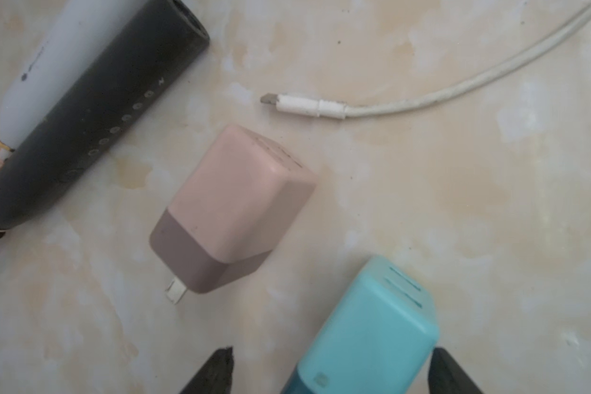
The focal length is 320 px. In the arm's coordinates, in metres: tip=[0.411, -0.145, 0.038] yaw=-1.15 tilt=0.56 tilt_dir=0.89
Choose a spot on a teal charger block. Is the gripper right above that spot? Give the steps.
Teal charger block: pixel (364, 352)
Going straight down, the gripper lands at: (333, 367)
Error right in the picture ≈ 0.012 m
Error up in the picture ≈ 0.011 m
Picture right, in the arm's axes = (cos(yaw), sin(yaw)) = (cos(-1.15), sin(-1.15)) = (0.408, -0.913)
Picture up, in the arm's axes = (-sin(yaw), cos(yaw)) = (0.913, 0.408)
Move = error right × picture right + error up × picture up = 0.012 × (0.408, -0.913) + 0.011 × (0.913, 0.408) = (0.015, -0.006) m
Goal = tip + move = (0.411, -0.145) + (0.015, -0.006) = (0.426, -0.151) m
Length of the move = √(0.015² + (-0.006)²) = 0.016 m
Lined up (within 0.02 m)? 0.016 < 0.02, so yes
